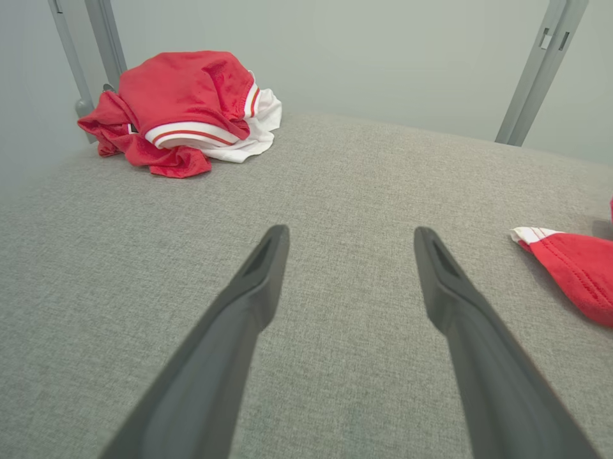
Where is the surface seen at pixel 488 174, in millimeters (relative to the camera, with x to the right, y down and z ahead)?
(201, -61, 324)

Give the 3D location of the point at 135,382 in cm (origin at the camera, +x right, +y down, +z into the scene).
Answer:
(-9.3, 8.4, 18.1)

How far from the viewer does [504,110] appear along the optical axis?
2.168 ft

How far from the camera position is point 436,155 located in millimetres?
356

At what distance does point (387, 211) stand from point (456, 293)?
0.200m

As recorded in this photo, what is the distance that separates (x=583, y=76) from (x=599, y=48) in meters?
0.058

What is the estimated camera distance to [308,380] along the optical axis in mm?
176

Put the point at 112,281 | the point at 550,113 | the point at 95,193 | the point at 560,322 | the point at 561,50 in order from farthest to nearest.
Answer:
the point at 550,113 > the point at 561,50 > the point at 95,193 > the point at 112,281 > the point at 560,322

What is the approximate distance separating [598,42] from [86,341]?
0.910 m

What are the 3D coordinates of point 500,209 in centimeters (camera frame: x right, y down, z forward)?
(18.3, -1.9, 27.4)

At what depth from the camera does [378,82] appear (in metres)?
0.702

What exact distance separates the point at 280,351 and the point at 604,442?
0.599 ft

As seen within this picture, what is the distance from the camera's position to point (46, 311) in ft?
0.690

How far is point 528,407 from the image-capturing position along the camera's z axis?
0.051 metres

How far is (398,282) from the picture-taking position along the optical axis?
0.215 meters

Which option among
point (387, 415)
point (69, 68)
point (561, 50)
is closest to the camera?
point (387, 415)

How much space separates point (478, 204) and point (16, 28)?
33.89 inches

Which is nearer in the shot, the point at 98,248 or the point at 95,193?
the point at 98,248

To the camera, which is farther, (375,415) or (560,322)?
(560,322)

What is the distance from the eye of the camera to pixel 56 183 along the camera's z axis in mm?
313

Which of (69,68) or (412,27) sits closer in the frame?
(412,27)

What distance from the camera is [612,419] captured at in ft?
0.494

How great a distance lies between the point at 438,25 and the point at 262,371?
0.718 m
